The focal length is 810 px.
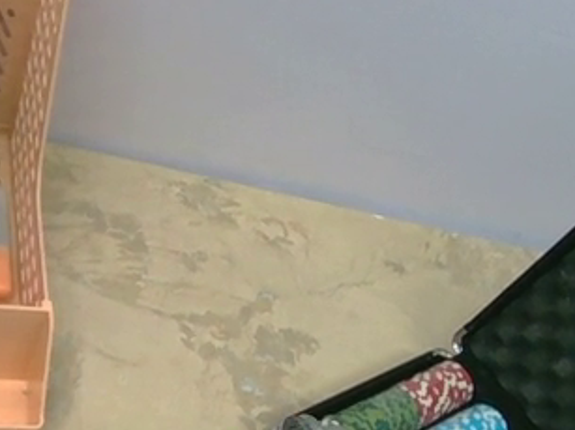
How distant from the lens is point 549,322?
2.196 ft

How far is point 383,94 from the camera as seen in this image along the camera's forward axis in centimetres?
75.8

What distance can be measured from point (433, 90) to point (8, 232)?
0.396 m

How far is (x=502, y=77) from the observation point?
76.5 cm

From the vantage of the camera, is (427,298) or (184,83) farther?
(427,298)

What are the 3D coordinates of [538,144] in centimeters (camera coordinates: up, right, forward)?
(6.4, 23.6, 83.0)

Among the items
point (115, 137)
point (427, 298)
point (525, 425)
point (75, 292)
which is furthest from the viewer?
point (427, 298)

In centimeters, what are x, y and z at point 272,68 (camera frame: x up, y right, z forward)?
(12.5, -1.6, 72.0)

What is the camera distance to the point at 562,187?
879 mm

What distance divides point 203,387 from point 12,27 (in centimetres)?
32.4

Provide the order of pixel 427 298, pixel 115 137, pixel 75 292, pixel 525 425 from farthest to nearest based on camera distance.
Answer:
1. pixel 427 298
2. pixel 115 137
3. pixel 525 425
4. pixel 75 292

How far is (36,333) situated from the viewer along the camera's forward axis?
51.1cm

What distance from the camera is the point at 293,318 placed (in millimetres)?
712

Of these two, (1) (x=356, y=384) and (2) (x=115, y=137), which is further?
(2) (x=115, y=137)

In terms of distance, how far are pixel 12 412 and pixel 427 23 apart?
45.9 centimetres

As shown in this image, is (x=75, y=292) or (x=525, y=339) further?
(x=525, y=339)

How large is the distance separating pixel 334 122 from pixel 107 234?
23.7 centimetres

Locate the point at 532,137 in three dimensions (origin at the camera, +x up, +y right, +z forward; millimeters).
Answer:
(71, 228, 820)

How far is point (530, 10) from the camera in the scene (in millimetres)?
717

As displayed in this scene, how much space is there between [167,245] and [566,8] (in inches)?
15.14

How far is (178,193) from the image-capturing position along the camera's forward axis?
76.5 cm

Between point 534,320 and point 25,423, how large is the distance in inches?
16.07

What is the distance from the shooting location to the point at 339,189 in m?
0.837
